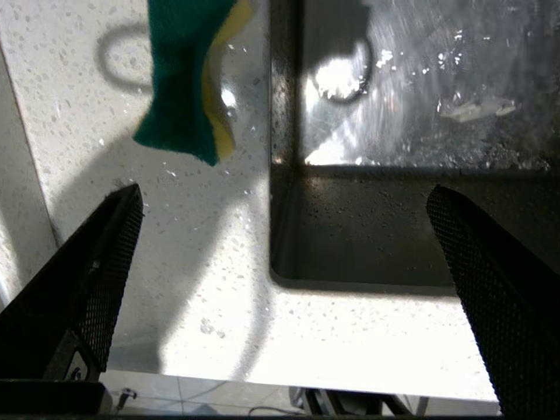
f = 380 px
What's the z-distance of the sponge located at column 181, row 75 from the camera, in cm? Digits only. Answer: 18.9
How far back from the lens is the point at column 165, row 205, in cm? Digits only. Answer: 24.6
Estimate the distance from the camera to the point at column 451, row 331. Answer in cm. Digits only. Answer: 28.0
Depth reading at the point at column 163, row 122, in cm? Digits only. Answer: 20.1
Estimate, in the real 3D scene, the distance from the sponge located at column 181, row 75 to the point at column 301, row 39. Answer in cm. Digits only. Answer: 24.4
For this image, determine the depth of the point at column 433, row 79. Answer in cm. Digits only. Answer: 40.5
The point at column 11, row 59 — depth, in cm? Digits only. Answer: 20.9
